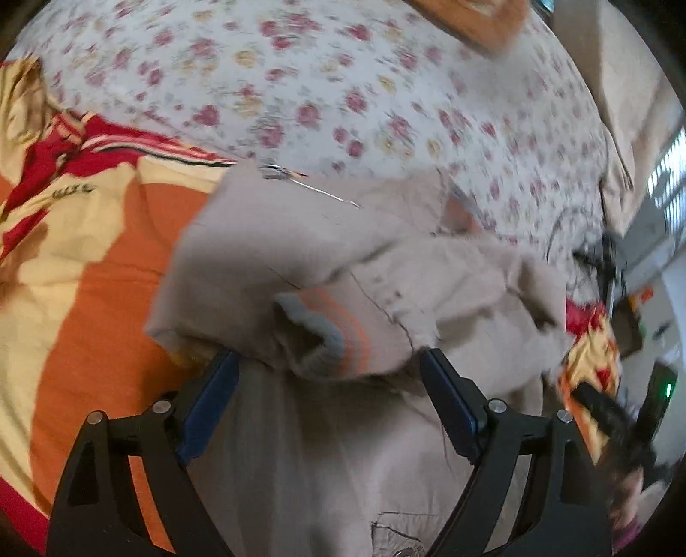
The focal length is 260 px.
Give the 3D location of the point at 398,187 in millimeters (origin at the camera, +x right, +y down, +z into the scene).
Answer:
(79, -110, 293)

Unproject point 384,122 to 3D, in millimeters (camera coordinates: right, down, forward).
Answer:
(63, -189, 270)

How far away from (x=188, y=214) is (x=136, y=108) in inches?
7.17

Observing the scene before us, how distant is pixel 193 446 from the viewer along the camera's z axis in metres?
0.060

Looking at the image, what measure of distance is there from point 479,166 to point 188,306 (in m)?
0.405

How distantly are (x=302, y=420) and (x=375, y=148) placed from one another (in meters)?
0.287

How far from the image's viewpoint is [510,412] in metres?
0.062

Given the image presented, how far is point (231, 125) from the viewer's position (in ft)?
0.781

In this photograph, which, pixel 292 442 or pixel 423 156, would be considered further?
pixel 423 156

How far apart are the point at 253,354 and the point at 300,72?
0.940 ft

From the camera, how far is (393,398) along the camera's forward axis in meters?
0.142

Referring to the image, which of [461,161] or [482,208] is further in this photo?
[482,208]

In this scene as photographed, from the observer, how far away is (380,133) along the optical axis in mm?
275

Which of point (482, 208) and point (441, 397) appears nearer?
point (441, 397)

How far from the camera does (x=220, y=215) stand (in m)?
0.152

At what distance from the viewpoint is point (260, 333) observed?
136 mm

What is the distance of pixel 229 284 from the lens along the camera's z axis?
0.451ft

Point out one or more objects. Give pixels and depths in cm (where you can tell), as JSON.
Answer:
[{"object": "striped orange-and-grey cuff", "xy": [338, 330]}, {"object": "beige jacket", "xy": [299, 239]}, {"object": "white floral bed sheet", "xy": [343, 86], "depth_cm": 24.3}]
